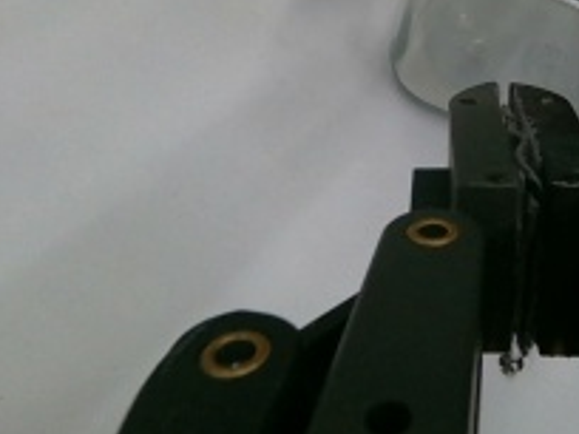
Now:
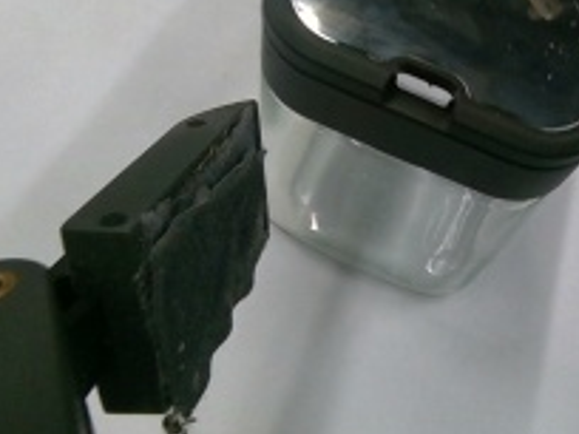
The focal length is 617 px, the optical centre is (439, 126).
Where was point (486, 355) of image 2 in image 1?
hidden
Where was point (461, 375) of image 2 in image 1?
hidden
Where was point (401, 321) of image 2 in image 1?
hidden
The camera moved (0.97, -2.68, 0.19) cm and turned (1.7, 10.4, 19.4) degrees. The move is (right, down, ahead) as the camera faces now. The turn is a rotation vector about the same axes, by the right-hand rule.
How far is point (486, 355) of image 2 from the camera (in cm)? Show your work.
Same point in image 1: hidden, so can't triangulate
Estimated depth ≈ 17.5 cm
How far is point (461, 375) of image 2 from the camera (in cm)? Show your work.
Same point in image 1: hidden, so can't triangulate
Estimated depth ≈ 17.0 cm
